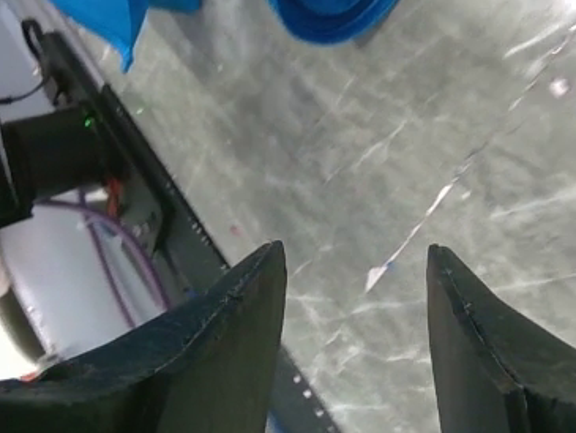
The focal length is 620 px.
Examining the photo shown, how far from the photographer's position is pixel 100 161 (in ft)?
1.64

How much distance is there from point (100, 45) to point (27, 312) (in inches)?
24.39

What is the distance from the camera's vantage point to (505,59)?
0.21 m

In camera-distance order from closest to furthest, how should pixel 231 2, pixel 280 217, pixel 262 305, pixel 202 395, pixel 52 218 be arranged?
pixel 202 395 → pixel 262 305 → pixel 231 2 → pixel 280 217 → pixel 52 218

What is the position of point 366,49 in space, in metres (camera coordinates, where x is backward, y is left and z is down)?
(-0.260, -0.034, -0.071)

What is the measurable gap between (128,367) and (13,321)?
111.3 cm

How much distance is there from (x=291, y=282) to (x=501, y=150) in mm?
177

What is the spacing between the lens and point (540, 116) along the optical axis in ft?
0.67

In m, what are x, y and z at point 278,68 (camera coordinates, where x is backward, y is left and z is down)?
(-0.313, 0.004, -0.075)

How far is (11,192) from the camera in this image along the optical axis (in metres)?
0.45

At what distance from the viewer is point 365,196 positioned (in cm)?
29.2

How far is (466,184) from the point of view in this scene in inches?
9.47

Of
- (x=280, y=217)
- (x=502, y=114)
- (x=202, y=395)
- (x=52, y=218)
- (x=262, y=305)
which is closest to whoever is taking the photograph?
(x=202, y=395)

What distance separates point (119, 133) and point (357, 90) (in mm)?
263

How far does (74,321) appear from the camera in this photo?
2.543ft

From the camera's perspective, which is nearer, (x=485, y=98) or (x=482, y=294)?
(x=482, y=294)

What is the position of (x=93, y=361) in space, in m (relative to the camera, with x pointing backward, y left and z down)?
(-0.085, 0.025, 0.019)

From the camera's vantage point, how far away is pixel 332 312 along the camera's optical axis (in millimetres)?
344

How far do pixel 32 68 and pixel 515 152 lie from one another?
51.1 cm

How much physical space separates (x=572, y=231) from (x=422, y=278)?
0.08 meters

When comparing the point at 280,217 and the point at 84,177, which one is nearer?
the point at 280,217

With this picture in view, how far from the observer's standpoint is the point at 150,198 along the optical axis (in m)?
0.47
